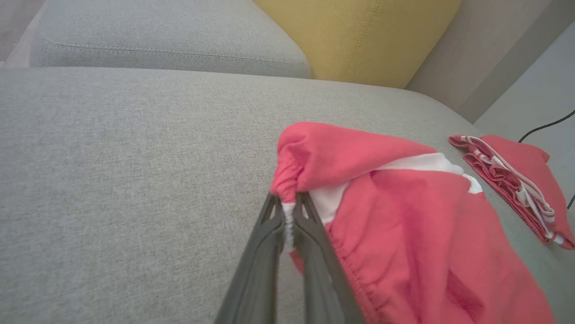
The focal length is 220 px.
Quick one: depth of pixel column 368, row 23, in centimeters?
47.7 centimeters

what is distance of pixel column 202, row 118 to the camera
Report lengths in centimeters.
21.5 centimeters

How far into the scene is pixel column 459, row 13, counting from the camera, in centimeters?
54.6 centimeters

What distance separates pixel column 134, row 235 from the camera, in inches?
5.0 inches

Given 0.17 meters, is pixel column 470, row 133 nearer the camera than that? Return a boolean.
false

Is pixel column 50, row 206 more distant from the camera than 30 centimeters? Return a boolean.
false

